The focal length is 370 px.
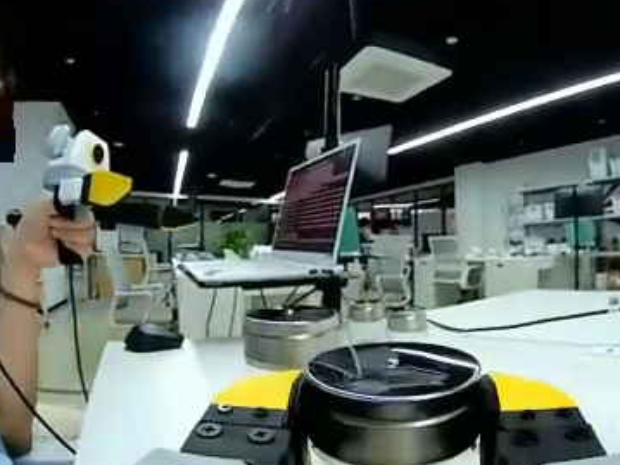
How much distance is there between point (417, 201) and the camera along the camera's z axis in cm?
533.4

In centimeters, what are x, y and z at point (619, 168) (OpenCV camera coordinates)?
(432.7, -88.3, 371.3)

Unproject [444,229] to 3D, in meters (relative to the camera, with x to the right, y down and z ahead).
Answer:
(2.012, -0.043, 5.188)

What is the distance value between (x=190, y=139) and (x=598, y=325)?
214.49 inches

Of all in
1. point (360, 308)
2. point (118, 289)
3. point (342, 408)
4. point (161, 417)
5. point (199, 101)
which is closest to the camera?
point (342, 408)

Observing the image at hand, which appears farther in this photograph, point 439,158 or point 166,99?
point 439,158

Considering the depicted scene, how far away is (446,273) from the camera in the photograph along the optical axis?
3.798 meters

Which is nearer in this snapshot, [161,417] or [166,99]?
[161,417]

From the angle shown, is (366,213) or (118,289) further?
(366,213)

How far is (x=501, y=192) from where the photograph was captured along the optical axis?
4.867 meters

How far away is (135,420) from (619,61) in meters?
4.216

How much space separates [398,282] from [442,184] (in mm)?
3000

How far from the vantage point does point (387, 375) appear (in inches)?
3.88

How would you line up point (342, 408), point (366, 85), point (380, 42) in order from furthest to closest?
point (366, 85) → point (380, 42) → point (342, 408)

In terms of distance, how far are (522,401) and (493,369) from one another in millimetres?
366

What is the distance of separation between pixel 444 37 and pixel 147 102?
3.524 meters

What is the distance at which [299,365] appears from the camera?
175mm

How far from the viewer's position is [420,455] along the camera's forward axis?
7.5 cm

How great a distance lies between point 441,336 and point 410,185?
16.806ft

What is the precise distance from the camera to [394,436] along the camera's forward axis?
0.253ft

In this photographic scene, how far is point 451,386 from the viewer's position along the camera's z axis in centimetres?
8.4

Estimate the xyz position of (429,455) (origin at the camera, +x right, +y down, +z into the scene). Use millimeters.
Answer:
(26, 57, 75)

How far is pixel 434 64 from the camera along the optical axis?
9.323 ft
